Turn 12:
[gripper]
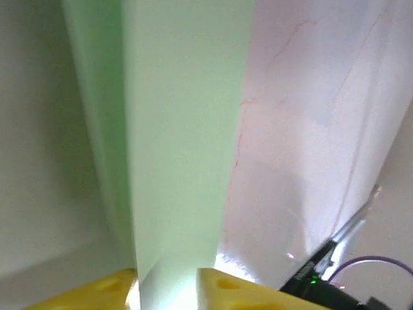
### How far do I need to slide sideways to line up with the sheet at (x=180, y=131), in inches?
Right by 0.2 inches

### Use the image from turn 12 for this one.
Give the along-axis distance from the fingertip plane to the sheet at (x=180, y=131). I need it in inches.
2.1 inches

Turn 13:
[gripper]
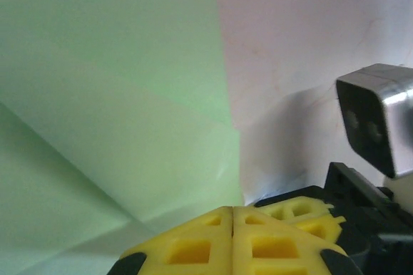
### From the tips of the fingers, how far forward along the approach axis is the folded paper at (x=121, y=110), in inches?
0.5 inches

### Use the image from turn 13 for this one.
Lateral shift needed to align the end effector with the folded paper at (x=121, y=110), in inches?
Left by 1.4 inches

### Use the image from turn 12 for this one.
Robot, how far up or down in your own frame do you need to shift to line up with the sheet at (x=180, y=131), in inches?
Up by 1.1 inches

